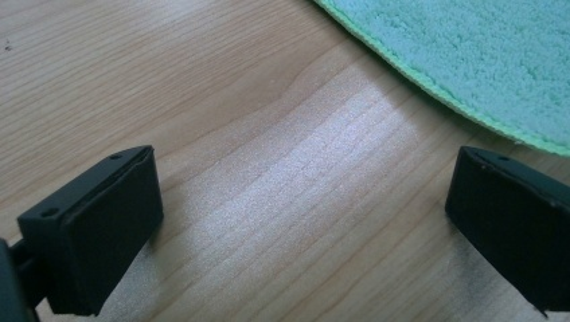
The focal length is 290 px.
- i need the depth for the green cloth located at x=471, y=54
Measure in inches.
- The depth is 4.6 inches.
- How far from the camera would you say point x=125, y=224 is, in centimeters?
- 6.9 centimeters, roughly.
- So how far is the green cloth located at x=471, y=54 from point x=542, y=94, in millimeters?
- That's roughly 30 millimeters.
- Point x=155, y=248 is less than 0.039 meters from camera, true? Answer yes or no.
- No
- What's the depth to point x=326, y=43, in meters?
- About 0.125 meters.
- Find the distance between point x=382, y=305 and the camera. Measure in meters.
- Close to 0.086 meters.
